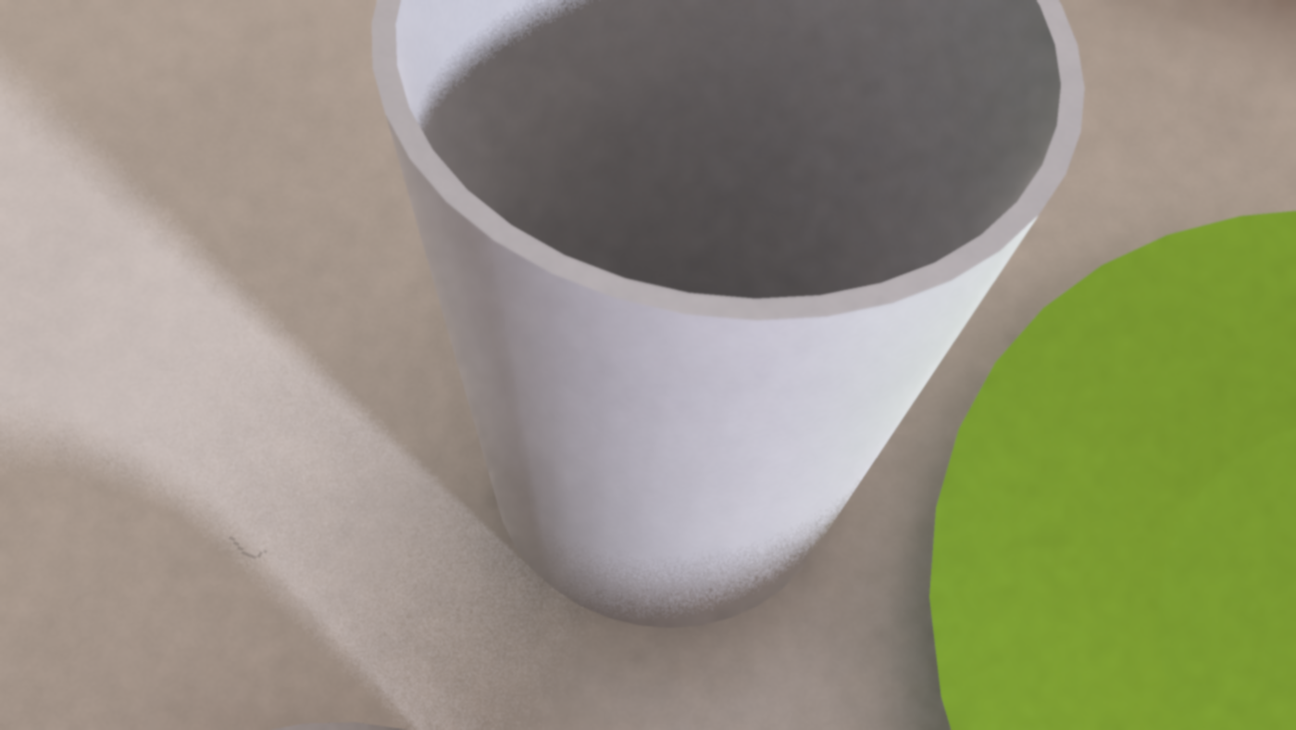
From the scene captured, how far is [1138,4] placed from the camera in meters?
0.364

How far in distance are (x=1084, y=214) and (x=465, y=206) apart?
193mm

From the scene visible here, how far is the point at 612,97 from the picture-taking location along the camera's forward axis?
0.804ft

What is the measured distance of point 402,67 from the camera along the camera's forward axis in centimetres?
18.6

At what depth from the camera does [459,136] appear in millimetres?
220

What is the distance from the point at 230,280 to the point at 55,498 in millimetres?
56

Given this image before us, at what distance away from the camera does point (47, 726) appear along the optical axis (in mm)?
242

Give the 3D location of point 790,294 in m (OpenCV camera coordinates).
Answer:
(0.026, -0.013, 0.271)

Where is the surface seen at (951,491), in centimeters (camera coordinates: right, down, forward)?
(5.4, 2.2, 26.2)

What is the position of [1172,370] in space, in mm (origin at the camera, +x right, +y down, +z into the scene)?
(102, 1, 287)

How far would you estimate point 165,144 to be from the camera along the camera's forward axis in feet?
1.037

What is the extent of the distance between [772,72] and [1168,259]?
0.104 m

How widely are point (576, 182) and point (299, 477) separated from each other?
76 millimetres

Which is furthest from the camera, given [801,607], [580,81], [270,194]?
[270,194]

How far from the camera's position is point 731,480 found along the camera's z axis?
203mm

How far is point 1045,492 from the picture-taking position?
26.7 cm

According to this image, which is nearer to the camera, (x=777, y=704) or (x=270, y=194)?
(x=777, y=704)

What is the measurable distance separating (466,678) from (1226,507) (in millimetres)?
145

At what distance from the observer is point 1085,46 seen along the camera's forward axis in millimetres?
354

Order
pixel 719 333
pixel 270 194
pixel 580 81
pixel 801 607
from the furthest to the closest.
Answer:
pixel 270 194
pixel 801 607
pixel 580 81
pixel 719 333

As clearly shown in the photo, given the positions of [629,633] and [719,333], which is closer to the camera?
[719,333]

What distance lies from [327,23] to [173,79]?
37 millimetres
